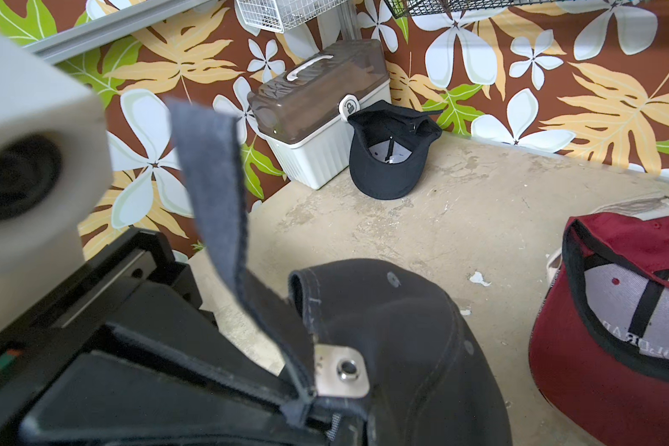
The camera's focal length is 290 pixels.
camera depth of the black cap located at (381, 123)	70 cm
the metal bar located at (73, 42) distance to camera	46 cm
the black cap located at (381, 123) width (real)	16 cm
